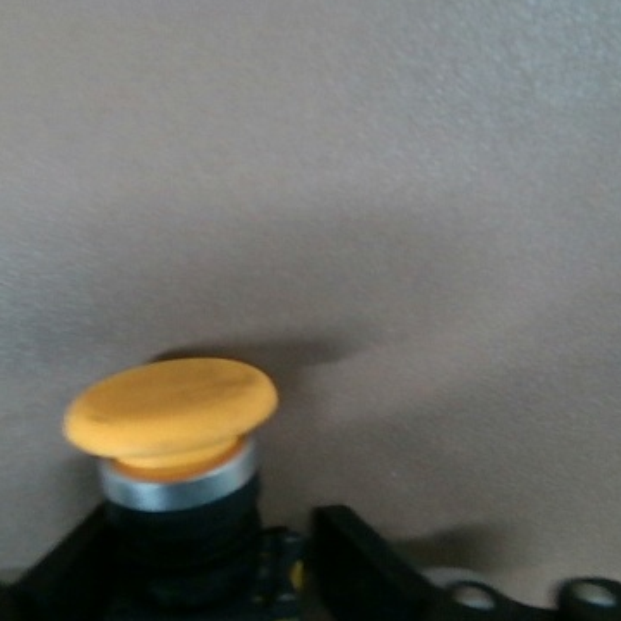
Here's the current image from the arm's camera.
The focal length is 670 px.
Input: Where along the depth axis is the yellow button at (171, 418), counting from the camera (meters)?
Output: 0.118 m
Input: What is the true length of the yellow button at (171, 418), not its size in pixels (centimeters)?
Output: 3.7 cm
